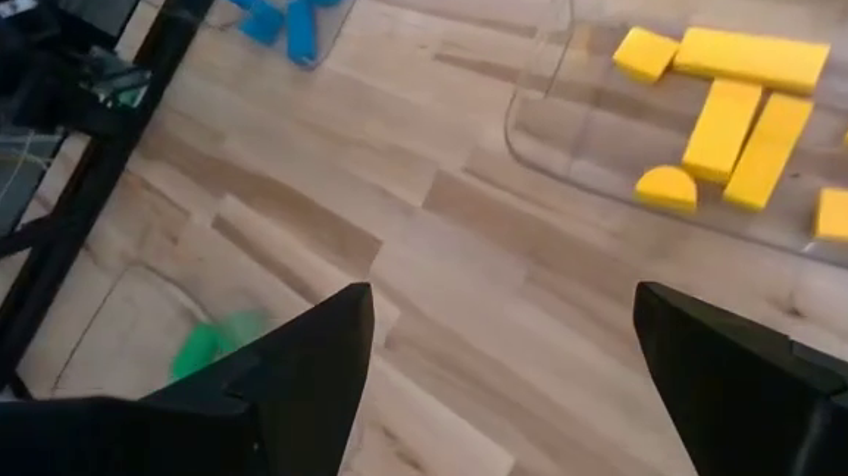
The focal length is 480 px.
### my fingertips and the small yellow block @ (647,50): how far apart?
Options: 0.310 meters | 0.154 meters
0.310 meters

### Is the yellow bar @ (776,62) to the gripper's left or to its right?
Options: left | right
right

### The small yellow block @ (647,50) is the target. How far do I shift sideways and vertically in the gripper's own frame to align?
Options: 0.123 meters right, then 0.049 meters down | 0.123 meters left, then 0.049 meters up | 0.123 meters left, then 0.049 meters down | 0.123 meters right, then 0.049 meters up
0.123 meters right, then 0.049 meters up

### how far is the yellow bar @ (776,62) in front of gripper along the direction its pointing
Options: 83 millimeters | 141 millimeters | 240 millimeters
240 millimeters

